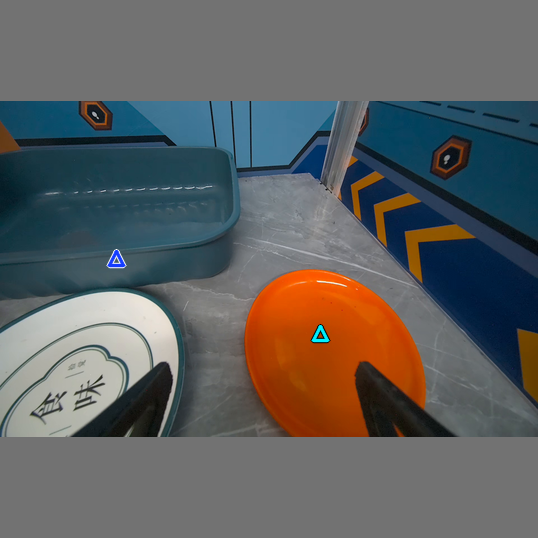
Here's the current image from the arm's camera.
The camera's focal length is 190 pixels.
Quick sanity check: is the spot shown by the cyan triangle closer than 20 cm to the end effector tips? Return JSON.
{"result": true}
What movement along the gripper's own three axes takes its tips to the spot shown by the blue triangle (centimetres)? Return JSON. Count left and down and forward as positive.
{"left_cm": 12.8, "down_cm": -1.6, "forward_cm": 9.1}
